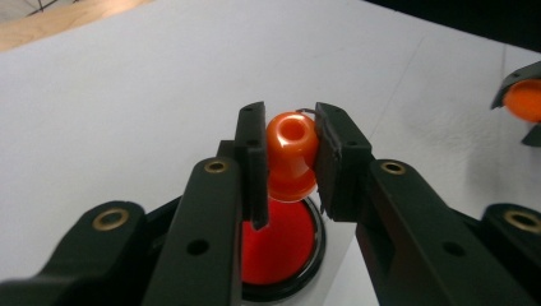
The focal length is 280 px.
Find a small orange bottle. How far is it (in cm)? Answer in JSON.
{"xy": [291, 153], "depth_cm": 9.8}
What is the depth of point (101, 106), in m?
0.202
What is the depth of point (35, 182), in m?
0.156
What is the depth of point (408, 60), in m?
0.302
